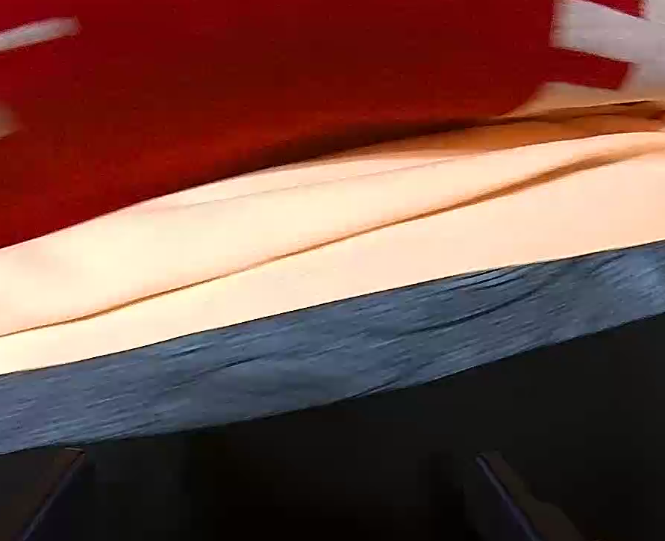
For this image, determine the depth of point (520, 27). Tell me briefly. The camera depth at point (520, 27) is 5.2 inches.
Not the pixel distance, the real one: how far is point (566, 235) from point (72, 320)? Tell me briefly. The Euclidean distance from point (566, 235) to point (72, 320) measures 9.1 inches.
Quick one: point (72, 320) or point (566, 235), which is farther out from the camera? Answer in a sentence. Of point (566, 235) and point (72, 320), the camera is farther from point (566, 235).
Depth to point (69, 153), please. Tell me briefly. By my estimate, point (69, 153) is 5.2 inches from the camera.
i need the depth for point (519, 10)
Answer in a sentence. From the viewpoint of this photo, point (519, 10) is 5.0 inches away.
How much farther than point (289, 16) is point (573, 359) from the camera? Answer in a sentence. Relative to the camera, point (573, 359) is deeper than point (289, 16) by 2.4 inches.
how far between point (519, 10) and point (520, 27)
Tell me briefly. The distance from point (519, 10) to point (520, 27) is 0.3 inches.
